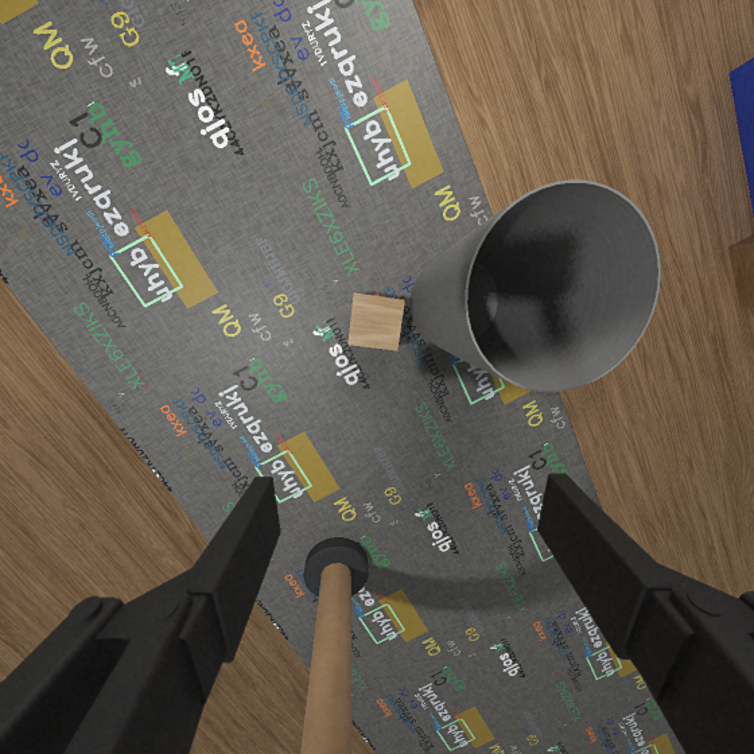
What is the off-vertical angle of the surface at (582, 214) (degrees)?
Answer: 0
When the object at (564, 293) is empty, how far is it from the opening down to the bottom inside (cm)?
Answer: 19.4
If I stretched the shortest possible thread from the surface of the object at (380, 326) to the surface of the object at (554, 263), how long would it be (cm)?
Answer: 1.3
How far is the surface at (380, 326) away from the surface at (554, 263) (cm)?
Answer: 16.7
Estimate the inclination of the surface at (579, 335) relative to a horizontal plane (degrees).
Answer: 89
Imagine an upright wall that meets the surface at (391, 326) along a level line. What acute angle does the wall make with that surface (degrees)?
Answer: 90
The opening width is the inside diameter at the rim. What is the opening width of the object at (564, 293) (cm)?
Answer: 11.9
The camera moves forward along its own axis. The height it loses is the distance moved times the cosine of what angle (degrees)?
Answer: 13
